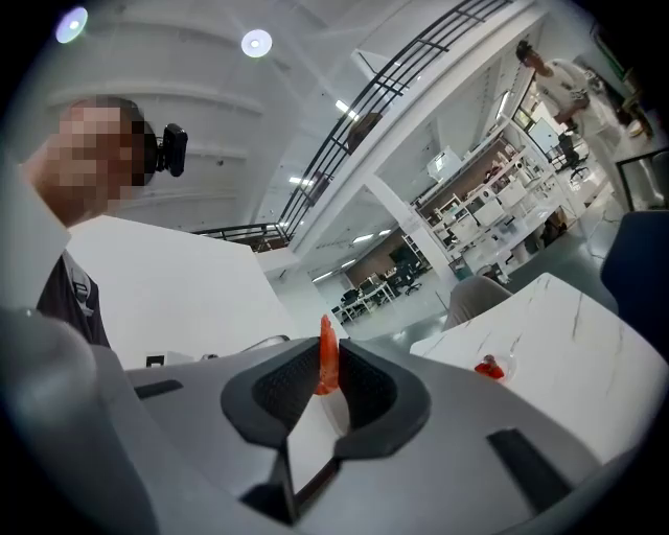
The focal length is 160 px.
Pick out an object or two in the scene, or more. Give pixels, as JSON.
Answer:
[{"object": "orange shrimp", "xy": [326, 358]}, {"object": "plate", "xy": [508, 367]}]

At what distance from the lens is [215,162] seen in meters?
3.36

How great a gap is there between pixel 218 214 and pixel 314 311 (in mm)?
4872

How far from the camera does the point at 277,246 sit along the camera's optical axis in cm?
421.8

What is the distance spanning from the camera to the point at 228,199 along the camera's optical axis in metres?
4.62

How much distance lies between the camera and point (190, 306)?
2.629ft

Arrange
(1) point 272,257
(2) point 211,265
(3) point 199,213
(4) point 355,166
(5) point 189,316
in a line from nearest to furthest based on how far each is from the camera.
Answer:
(5) point 189,316
(2) point 211,265
(4) point 355,166
(1) point 272,257
(3) point 199,213

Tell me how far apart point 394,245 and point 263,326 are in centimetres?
651.3

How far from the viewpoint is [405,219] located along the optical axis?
208.2 centimetres

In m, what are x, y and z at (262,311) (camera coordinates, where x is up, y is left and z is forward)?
(-0.370, 0.552, 1.148)

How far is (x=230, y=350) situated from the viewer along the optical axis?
81.1 centimetres

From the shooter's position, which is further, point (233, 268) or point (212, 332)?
point (233, 268)

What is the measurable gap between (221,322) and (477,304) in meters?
1.58

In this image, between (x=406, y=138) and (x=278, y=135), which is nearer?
(x=406, y=138)

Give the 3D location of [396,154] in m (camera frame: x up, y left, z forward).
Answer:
(1.653, -0.941, 1.988)

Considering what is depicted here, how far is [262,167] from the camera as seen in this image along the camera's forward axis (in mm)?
4170

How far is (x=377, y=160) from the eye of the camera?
80.88 inches

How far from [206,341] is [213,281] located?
45.4 centimetres
